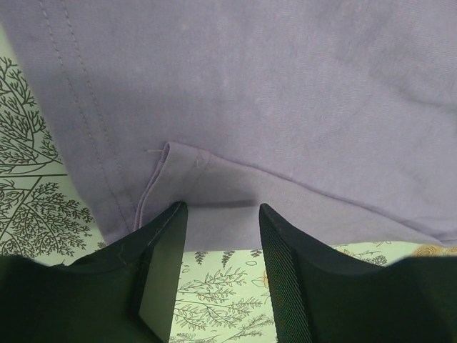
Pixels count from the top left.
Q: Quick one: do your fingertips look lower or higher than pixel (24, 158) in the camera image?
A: lower
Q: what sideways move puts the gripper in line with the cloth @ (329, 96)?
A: 5.2 centimeters to the right
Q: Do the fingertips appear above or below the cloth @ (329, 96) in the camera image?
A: below
